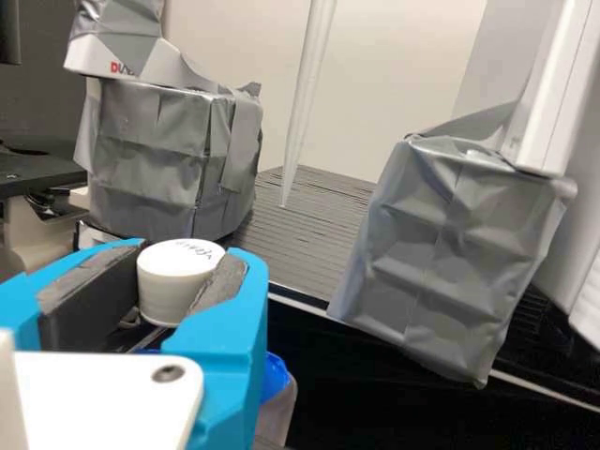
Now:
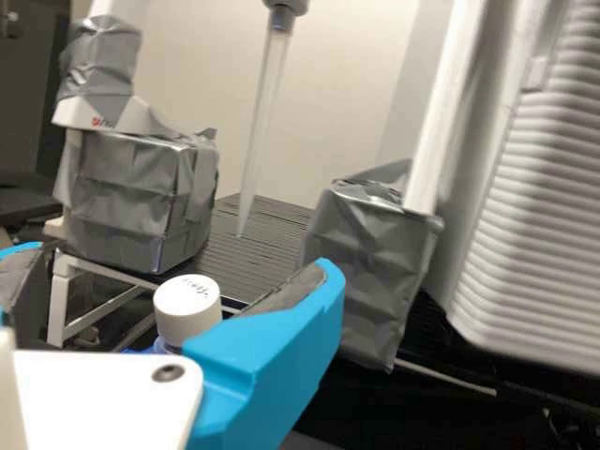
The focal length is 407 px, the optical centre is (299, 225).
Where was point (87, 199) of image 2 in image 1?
[109, 162]
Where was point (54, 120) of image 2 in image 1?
[67, 64]
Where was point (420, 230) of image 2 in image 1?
[540, 197]
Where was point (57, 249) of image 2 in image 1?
[81, 222]
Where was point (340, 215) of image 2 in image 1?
[419, 177]
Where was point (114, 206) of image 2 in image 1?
[139, 171]
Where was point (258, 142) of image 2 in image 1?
[308, 81]
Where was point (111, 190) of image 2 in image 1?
[134, 151]
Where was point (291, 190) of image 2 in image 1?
[345, 161]
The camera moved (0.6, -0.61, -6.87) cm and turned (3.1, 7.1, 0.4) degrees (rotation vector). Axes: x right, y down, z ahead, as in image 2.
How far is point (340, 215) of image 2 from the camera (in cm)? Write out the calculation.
Same point in image 1: (419, 177)
Lens distortion: small
With the camera's turn undone = (419, 177) rotated by (-3.1, -7.1, -0.4) degrees = (365, 200)
Shift in x = 365 − 340 = 25 px
Pixels from centre = 365 − 299 = 66 px
Depth = (focal length × move right − pixels from centre × move ahead) ÷ shift = (407 × 0.6 − 66 × (-6.87)) ÷ 25 = (244.2 − (-453.42)) ÷ 25 = 697.62 ÷ 25 = 27.9 cm
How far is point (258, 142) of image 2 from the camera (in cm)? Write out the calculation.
Same point in image 1: (308, 81)
Lens distortion: small
With the camera's turn undone = (308, 81) rotated by (-3.1, -7.1, -0.4) degrees = (257, 105)
Shift in y = 105 − 142 = -37 px
Pixels from centre = 105 − 225 = -120 px
Depth = (focal length × move down − pixels from centre × move ahead) ÷ shift = (407 × (-0.61) − (-120) × (-6.87)) ÷ (-37) = (-248.27 − 824.4) ÷ (-37) = -1072.67 ÷ (-37) = 29.0 cm
